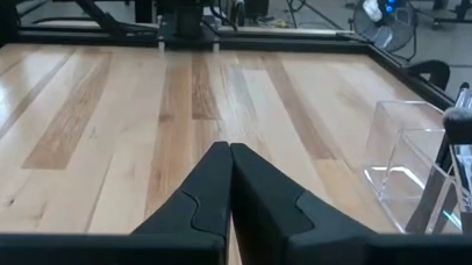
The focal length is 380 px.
Does the TCP fall short of the brush at x=462, y=121 after 27 cm along its heading?
Nope.

Tell me the sideways distance I'd have to cover to line up with the brush at x=462, y=121. [cm] No need to be exact.
right by 18

